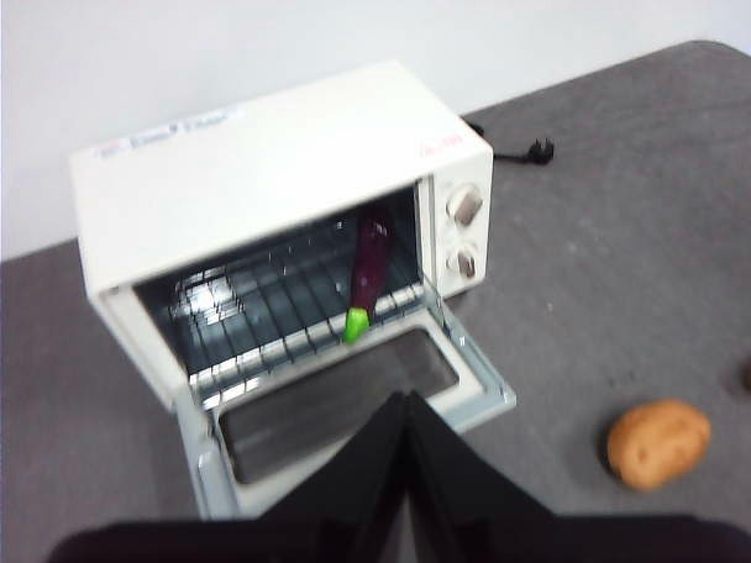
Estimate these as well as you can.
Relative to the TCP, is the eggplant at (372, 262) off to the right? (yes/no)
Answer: no
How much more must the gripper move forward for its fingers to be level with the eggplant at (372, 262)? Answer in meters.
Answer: about 0.425 meters
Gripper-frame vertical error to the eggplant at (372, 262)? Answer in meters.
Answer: down 0.090 meters
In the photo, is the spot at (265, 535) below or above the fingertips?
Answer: below
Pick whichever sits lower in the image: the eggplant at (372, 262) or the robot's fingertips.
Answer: the robot's fingertips
